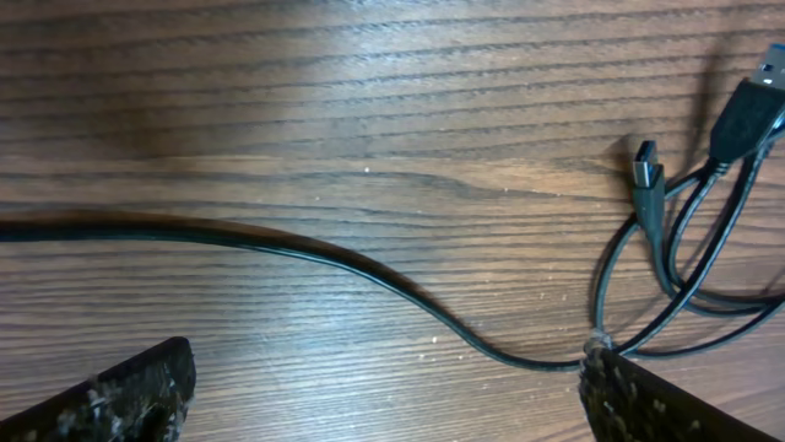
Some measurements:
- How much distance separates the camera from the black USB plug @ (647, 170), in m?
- Close to 0.154 m.
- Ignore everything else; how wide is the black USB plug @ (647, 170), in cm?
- I'd estimate 1.3 cm.
